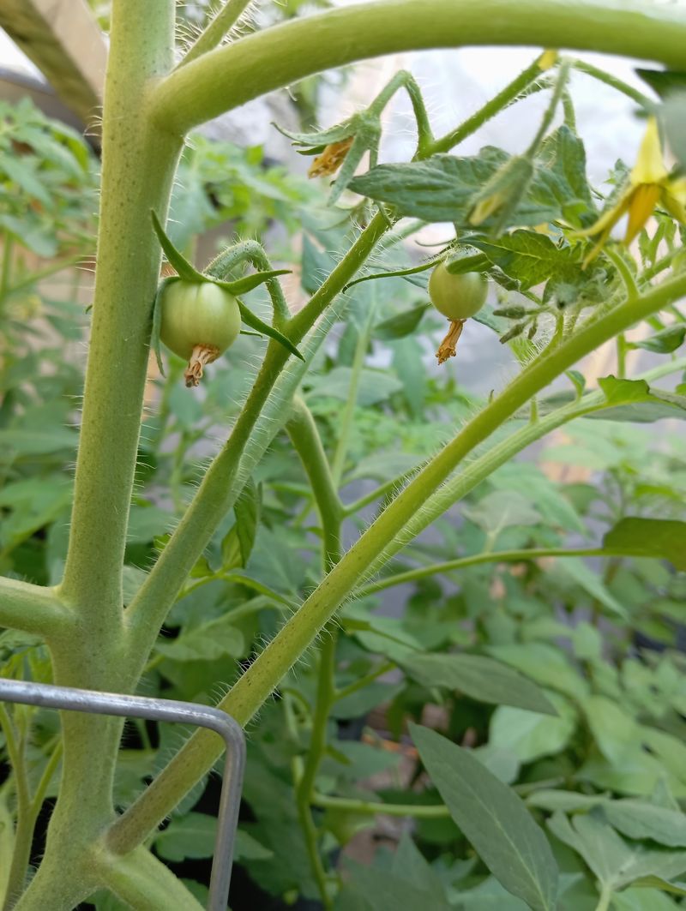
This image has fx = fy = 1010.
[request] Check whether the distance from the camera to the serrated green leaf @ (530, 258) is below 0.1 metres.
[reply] No
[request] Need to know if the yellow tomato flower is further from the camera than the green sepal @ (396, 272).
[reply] No
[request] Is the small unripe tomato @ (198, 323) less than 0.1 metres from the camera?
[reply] No
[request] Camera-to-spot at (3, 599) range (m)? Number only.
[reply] 0.229
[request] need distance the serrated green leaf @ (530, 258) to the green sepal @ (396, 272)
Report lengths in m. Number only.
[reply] 0.034
